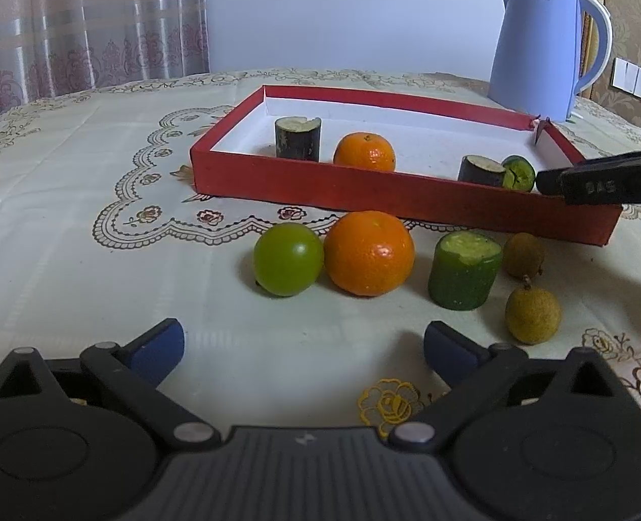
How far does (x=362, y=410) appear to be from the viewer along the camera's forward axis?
0.441 feet

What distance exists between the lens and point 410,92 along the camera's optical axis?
520mm

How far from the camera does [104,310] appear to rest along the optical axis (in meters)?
0.165

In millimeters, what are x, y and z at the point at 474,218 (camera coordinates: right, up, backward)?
(100, 26, -231)

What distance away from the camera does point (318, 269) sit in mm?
173

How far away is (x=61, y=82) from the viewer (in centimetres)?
71.2

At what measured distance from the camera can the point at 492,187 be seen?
8.38 inches

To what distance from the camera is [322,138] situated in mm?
337

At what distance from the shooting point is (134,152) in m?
0.312

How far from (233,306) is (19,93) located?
82.9 centimetres

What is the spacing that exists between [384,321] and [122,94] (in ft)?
1.752

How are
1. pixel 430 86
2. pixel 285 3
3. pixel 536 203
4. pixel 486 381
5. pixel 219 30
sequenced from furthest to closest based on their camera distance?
pixel 219 30 > pixel 285 3 > pixel 430 86 > pixel 536 203 > pixel 486 381

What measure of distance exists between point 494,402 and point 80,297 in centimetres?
19.0

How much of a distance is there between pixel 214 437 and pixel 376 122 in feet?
1.202

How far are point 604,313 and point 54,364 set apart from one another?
25.4 centimetres

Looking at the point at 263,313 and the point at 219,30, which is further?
the point at 219,30

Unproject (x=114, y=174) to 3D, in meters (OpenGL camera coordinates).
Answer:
(-0.171, 0.069, -0.276)

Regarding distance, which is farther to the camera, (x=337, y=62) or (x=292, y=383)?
(x=337, y=62)

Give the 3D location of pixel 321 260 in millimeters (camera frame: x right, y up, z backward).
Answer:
(0, 0, -174)

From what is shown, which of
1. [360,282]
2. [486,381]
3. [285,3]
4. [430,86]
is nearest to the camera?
[486,381]

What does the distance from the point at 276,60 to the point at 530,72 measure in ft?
2.924

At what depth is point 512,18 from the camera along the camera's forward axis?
44.8 cm

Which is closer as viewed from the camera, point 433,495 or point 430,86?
point 433,495
